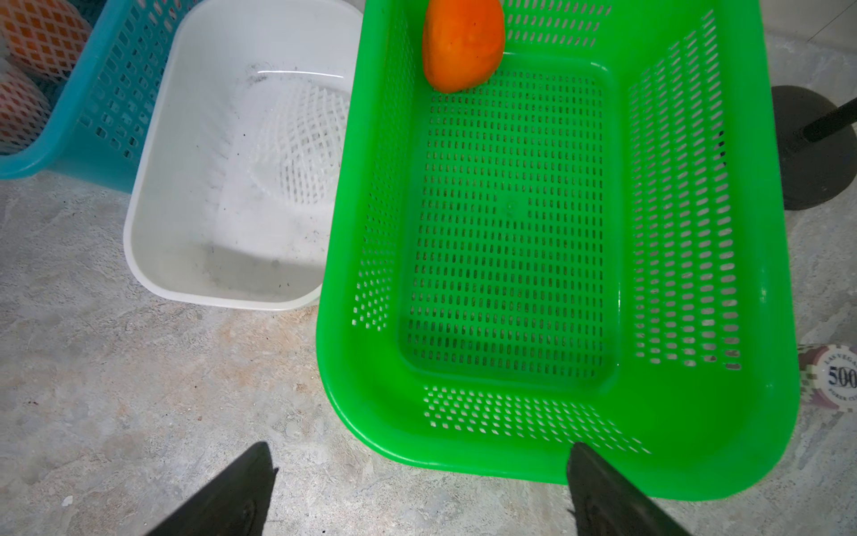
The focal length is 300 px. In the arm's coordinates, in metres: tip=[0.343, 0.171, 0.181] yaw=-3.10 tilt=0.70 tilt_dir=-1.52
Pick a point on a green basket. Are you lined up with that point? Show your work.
Green basket: pixel (558, 298)
Going straight down, the gripper lands at: (418, 410)
Error right in the image ≈ 0.122 m
Error up in the image ≈ 0.078 m
Image right, in the arm's axes = (cos(yaw), sin(yaw)) = (cos(-3.10), sin(-3.10)) = (-0.999, -0.042)
Image up, in the arm's axes = (-sin(yaw), cos(yaw)) = (0.042, -0.999)
Move = error right × image right + error up × image up = 0.122 × (-0.999, -0.042) + 0.078 × (0.042, -0.999) = (-0.119, -0.083) m
New position = tip + move = (0.343, 0.171) + (-0.119, -0.083) = (0.224, 0.088) m
Length of the move = √((-0.119)² + (-0.083)²) = 0.145 m
Lined up (within 0.02 m)? 0.145 ≥ 0.02, so no
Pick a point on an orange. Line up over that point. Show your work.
Orange: pixel (465, 28)
Going straight down, the gripper lands at: (418, 410)
Error right in the image ≈ 0.037 m
Error up in the image ≈ 0.268 m
Image right, in the arm's axes = (cos(yaw), sin(yaw)) = (cos(-3.10), sin(-3.10)) = (-0.999, -0.042)
Image up, in the arm's axes = (-sin(yaw), cos(yaw)) = (0.042, -0.999)
Move = error right × image right + error up × image up = 0.037 × (-0.999, -0.042) + 0.268 × (0.042, -0.999) = (-0.026, -0.269) m
New position = tip + move = (0.343, 0.171) + (-0.026, -0.269) = (0.317, -0.098) m
Length of the move = √((-0.026)² + (-0.269)²) = 0.270 m
Lined up before the move (within 0.02 m)? 0.270 ≥ 0.02, so no
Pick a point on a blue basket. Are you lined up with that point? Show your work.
Blue basket: pixel (87, 146)
Going straight down, the gripper lands at: (418, 410)
Error right in the image ≈ -0.228 m
Error up in the image ≈ 0.161 m
Image right, in the arm's axes = (cos(yaw), sin(yaw)) = (cos(-3.10), sin(-3.10)) = (-0.999, -0.042)
Image up, in the arm's axes = (-sin(yaw), cos(yaw)) = (0.042, -0.999)
Move = error right × image right + error up × image up = -0.228 × (-0.999, -0.042) + 0.161 × (0.042, -0.999) = (0.235, -0.151) m
New position = tip + move = (0.343, 0.171) + (0.235, -0.151) = (0.578, 0.020) m
Length of the move = √(0.235² + (-0.151)²) = 0.279 m
Lined up (within 0.02 m)? 0.279 ≥ 0.02, so no
